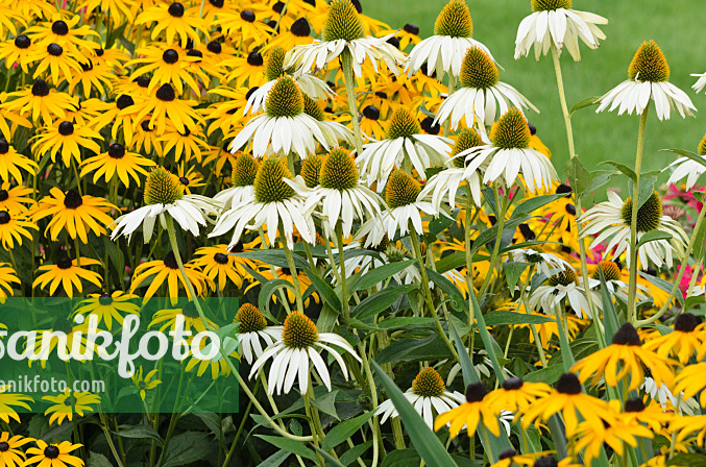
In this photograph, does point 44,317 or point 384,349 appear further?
point 44,317

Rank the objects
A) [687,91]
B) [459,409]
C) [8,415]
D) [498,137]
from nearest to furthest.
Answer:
[459,409] < [498,137] < [8,415] < [687,91]

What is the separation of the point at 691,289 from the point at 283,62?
101 cm

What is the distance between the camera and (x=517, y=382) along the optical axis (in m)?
3.17

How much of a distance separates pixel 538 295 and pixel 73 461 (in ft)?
3.53

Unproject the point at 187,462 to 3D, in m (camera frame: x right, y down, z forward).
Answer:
(-0.38, 0.53, 4.88)

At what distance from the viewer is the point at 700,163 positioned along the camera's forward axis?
4068mm

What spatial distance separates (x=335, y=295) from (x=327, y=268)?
77cm

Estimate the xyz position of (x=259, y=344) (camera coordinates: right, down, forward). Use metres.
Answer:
(-0.18, 0.22, 4.16)

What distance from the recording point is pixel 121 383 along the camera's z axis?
5115mm

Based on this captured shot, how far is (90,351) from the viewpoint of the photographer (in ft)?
15.8

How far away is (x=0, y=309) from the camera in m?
5.08

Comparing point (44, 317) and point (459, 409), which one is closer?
point (459, 409)

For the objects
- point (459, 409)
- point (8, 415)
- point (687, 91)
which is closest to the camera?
point (459, 409)

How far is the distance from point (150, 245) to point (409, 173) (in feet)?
4.59

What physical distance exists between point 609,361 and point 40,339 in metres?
2.16

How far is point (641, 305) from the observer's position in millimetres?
5315

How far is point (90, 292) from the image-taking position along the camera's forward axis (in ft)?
16.6

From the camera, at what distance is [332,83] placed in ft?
25.8

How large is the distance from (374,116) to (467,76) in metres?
1.43

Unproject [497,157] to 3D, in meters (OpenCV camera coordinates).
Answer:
(0.26, -0.14, 3.84)

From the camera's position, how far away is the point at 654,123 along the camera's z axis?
11.7 m
